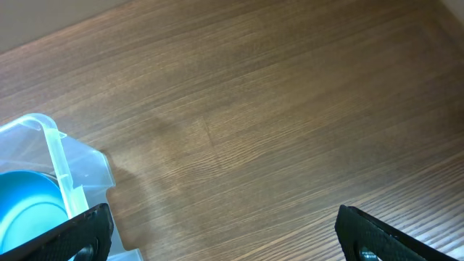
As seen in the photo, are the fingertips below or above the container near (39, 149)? below
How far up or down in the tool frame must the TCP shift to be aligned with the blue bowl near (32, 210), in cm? down 17.6 cm
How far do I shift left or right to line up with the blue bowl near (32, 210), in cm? left 28.7 cm
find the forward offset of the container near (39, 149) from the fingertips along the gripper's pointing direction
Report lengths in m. 0.199 m
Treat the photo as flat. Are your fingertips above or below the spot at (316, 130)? below
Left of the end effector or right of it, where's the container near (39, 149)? left
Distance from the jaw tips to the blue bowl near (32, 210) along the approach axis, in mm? 185 mm
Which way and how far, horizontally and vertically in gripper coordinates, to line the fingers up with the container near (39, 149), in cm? left 25.6 cm; down 8.3 cm
